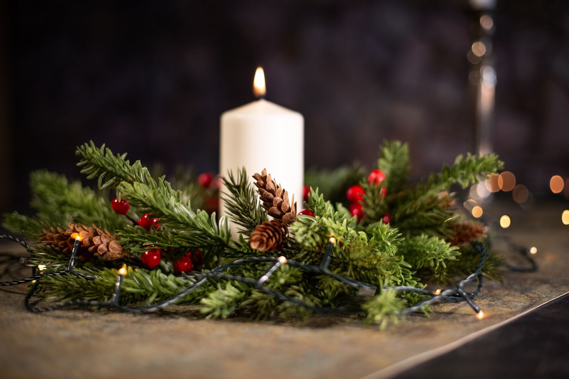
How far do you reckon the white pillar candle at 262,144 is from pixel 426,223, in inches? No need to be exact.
~6 inches

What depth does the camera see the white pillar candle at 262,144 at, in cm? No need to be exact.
~65 centimeters

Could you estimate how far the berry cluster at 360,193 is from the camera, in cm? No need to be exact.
~66 centimeters

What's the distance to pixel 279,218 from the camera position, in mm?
~574 millimeters

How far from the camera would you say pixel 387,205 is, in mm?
~642 millimeters

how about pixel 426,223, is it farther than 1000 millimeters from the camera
no

